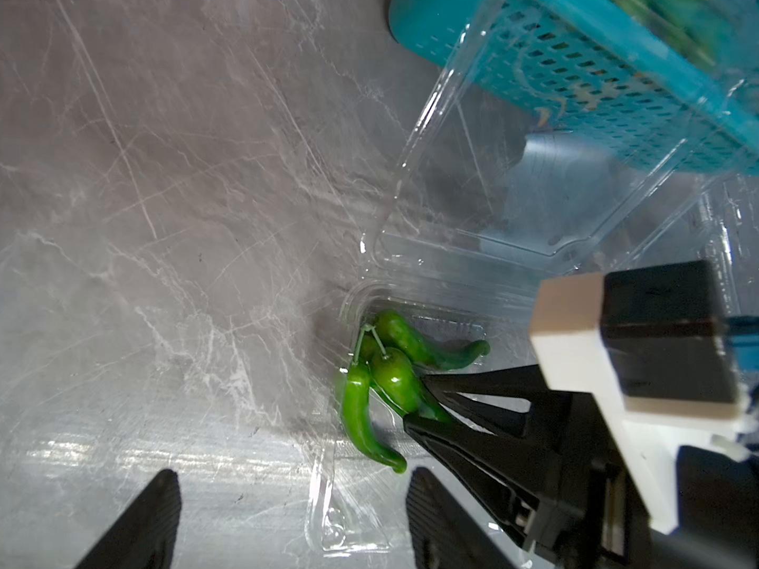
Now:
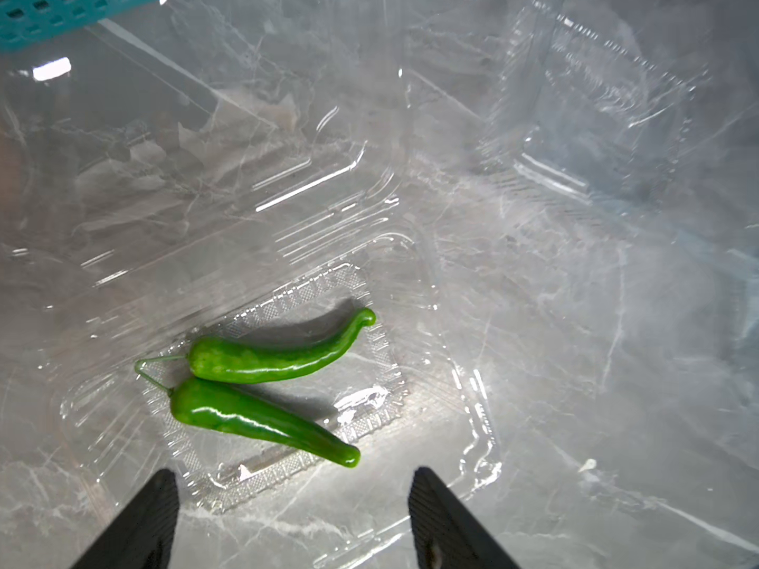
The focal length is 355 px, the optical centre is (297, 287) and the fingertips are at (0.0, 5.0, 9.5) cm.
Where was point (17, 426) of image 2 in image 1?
[227, 287]
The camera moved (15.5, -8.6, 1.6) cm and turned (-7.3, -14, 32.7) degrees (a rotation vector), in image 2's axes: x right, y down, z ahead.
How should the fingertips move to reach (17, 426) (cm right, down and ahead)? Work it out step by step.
Same point in image 1: (227, 287)
Lens distortion: small
Without the rotation = (227, 287) rotated by (7.3, 14, -32.7) degrees = (308, 258)
Parallax in x = 308 - 17 = 291 px
Pixels from centre = 308 - 297 = 11 px
Depth = (focal length * move right - pixels from centre * move ahead) / parallax = (355 * 15.5 - 11 * 1.6) / 291 = (5502.5 - 17.6) / 291 = 5484.9 / 291 = 18.8 cm
Right of the camera: about -14.9 cm
Down from the camera: about 6.9 cm
From the fingertips = (right, down, depth) - fingertips = (-14.9, 6.9, 18.8) - (0.0, 5.0, 9.5) = (-14.9, 1.9, 9.3) cm
Is that point where the fingertips would close? no
